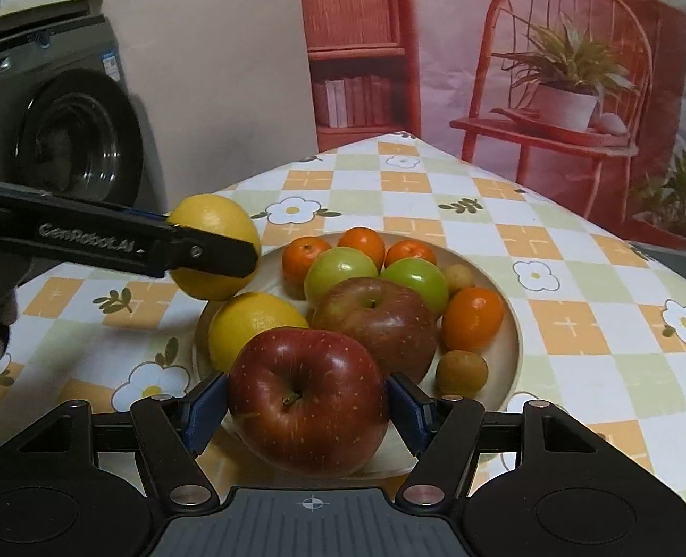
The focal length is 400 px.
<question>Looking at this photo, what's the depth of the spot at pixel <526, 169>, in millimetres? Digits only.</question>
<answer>768</answer>
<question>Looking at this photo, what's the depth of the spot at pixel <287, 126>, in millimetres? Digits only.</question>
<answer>1070</answer>
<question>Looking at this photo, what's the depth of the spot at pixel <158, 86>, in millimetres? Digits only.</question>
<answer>1015</answer>
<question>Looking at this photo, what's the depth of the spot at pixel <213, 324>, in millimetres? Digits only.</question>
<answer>201</answer>
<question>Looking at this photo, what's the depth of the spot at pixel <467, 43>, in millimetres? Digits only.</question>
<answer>624</answer>
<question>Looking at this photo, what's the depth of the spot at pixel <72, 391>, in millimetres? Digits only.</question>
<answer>220</answer>
